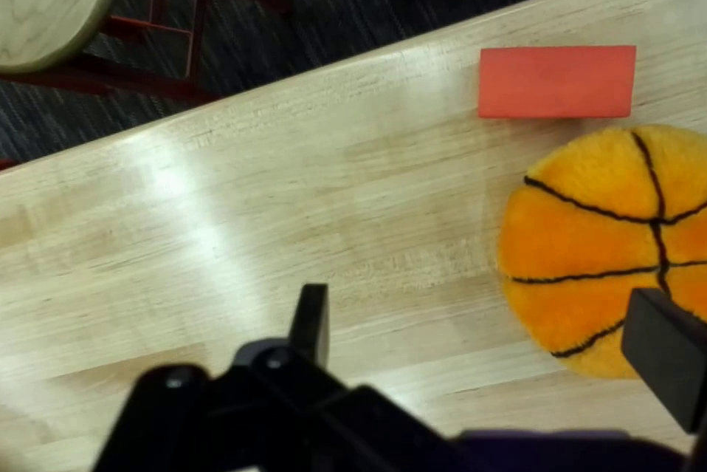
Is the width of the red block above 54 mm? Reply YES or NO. NO
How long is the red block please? About 80 mm, I think.
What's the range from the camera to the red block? Close to 291 mm.
